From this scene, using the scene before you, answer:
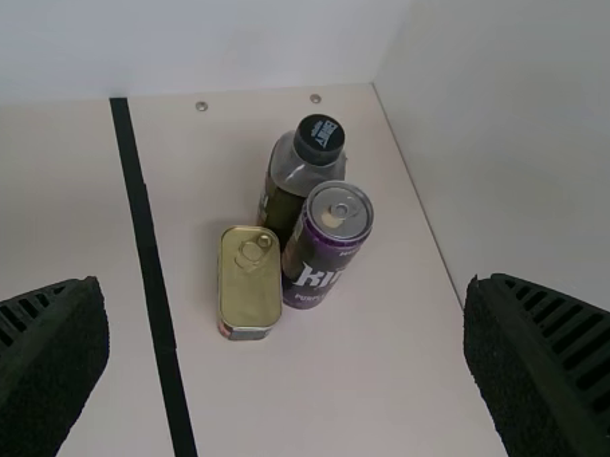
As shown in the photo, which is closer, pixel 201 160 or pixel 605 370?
pixel 605 370

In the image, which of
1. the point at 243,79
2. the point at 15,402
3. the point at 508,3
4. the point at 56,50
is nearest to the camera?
the point at 15,402

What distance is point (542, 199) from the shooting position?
1.469ft

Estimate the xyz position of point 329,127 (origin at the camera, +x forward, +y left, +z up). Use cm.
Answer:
(42.8, -2.0, 8.0)

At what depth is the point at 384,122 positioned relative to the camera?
0.671m

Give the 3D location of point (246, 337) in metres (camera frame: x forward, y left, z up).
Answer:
(0.483, 0.054, -0.100)

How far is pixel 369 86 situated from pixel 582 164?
346 mm

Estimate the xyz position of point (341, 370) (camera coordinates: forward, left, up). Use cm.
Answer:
(50.5, -3.5, -13.8)

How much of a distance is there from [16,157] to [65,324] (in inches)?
20.36

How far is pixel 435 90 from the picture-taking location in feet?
1.880

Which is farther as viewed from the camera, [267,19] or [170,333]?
[267,19]

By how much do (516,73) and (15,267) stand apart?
481 mm

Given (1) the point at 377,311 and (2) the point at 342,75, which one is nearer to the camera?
(1) the point at 377,311

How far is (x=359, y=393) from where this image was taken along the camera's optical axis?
1.636 ft

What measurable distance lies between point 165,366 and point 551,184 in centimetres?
37.2

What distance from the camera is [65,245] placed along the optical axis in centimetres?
50.6

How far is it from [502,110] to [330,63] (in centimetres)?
24.1

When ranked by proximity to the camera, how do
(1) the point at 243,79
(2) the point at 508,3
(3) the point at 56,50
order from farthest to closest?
(1) the point at 243,79 > (3) the point at 56,50 > (2) the point at 508,3

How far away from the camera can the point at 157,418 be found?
45.0cm

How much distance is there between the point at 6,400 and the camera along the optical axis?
0.239 feet

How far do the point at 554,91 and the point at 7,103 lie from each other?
53.0 cm

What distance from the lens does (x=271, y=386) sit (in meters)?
0.484

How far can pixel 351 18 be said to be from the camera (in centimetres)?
58.9
